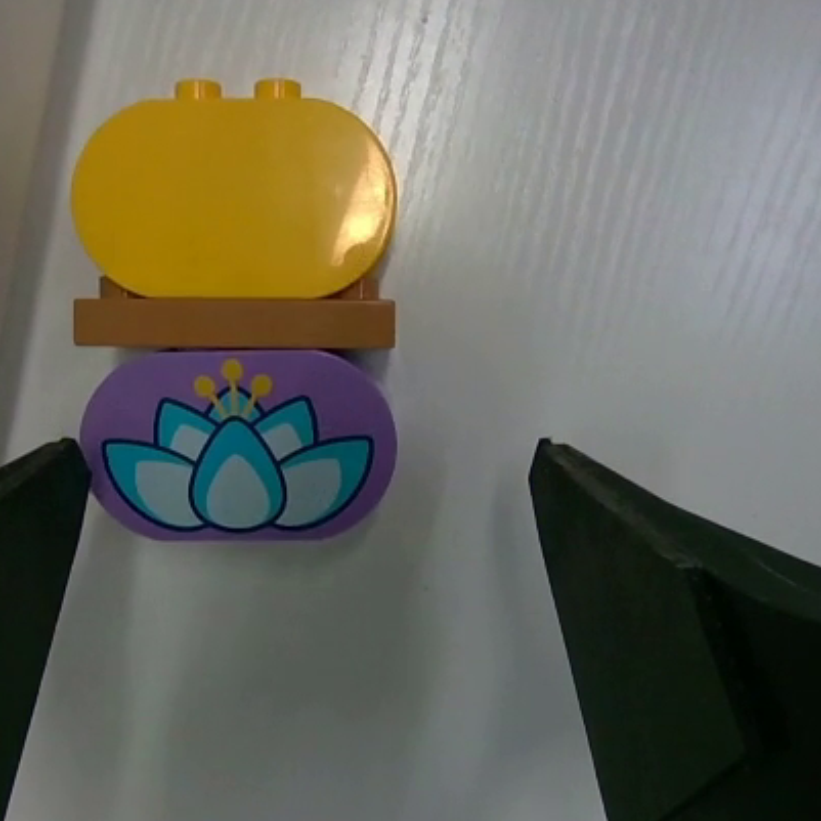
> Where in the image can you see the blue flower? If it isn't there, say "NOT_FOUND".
(x=228, y=447)
